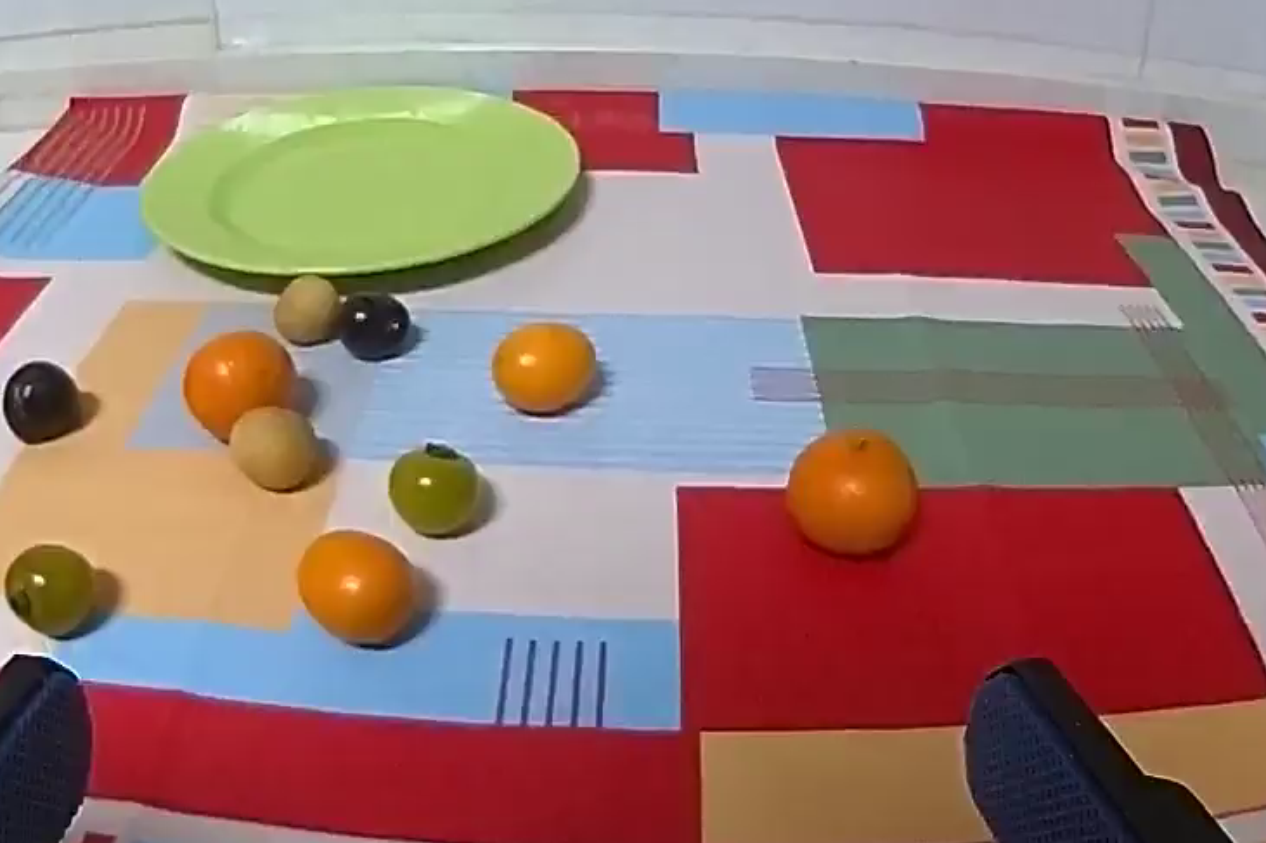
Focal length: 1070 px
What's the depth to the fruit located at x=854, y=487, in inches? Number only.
11.9
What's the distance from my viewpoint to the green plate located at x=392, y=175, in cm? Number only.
54.0
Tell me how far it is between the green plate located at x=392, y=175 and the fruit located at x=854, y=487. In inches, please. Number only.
12.5
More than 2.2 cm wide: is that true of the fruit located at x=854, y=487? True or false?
True
